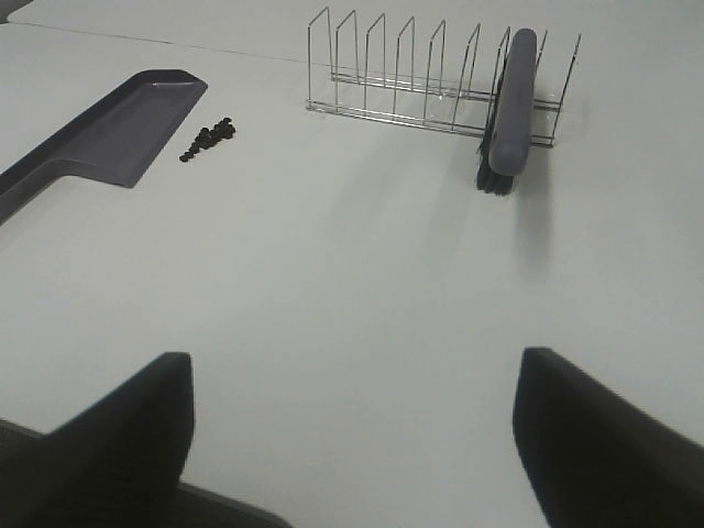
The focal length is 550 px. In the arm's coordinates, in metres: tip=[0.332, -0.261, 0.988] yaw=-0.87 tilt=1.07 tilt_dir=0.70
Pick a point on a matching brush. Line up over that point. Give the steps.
Matching brush: at (507, 107)
Spot straight below the gripper: below the image
Offset right in the image ≈ 0.132 m
Offset up in the image ≈ 0.314 m
Image right, in the arm's axes = (cos(yaw), sin(yaw)) = (cos(-0.87), sin(-0.87)) = (0.645, -0.764)
Image up, in the arm's axes = (-sin(yaw), cos(yaw)) = (0.764, 0.645)
Move = offset right × image right + offset up × image up = 0.132 × (0.645, -0.764) + 0.314 × (0.764, 0.645) = (0.325, 0.102) m
Target = tip + move = (0.332, -0.261) + (0.325, 0.102) = (0.657, -0.159) m
Distance to move = √(0.325² + 0.102²) = 0.341 m
Lined up already (within 0.02 m)? 0.341 ≥ 0.02, so no
